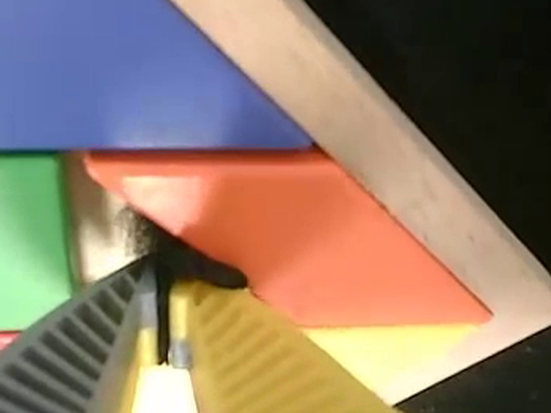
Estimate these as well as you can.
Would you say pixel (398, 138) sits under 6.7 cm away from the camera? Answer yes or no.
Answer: no
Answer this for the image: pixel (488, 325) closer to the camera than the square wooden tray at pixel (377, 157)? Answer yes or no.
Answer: no
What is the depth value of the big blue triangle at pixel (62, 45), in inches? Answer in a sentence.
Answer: In this image, the depth of the big blue triangle at pixel (62, 45) is roughly 3.3 in.
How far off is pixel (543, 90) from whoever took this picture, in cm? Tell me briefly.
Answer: In camera coordinates, pixel (543, 90) has a depth of 10.3 cm.
